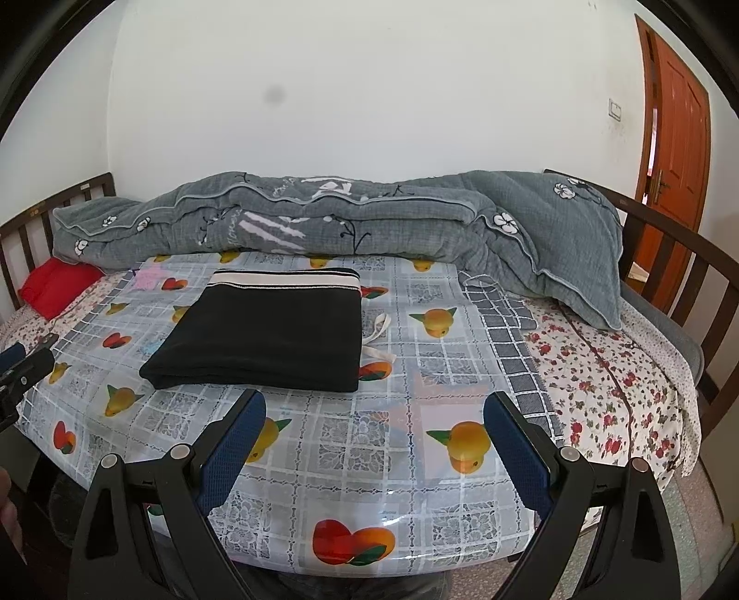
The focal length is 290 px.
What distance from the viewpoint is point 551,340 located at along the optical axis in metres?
0.459

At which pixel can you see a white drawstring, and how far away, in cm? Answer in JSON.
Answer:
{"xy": [383, 327], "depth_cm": 46.9}

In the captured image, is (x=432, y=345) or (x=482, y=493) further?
(x=432, y=345)

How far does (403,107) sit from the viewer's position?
0.732m

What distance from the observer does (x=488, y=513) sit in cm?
23.0

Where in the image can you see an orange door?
(674,134)

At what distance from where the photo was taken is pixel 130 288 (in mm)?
555

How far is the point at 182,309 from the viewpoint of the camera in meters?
0.490

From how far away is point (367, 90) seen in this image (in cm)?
70.0

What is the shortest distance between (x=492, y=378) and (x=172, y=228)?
88.9 cm

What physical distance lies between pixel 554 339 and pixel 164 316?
2.525 ft

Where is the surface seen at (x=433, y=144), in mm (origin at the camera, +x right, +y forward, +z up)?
(190, 797, 552)

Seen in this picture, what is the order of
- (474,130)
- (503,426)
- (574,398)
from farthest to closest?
1. (474,130)
2. (574,398)
3. (503,426)

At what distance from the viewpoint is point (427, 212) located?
0.592 meters

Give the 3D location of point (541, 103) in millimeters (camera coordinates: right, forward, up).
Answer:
(598, 679, 759)

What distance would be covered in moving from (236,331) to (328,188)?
17.99 inches

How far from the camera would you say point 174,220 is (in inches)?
25.94

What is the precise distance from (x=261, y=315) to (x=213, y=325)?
8.3cm

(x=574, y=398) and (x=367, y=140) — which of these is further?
(x=367, y=140)
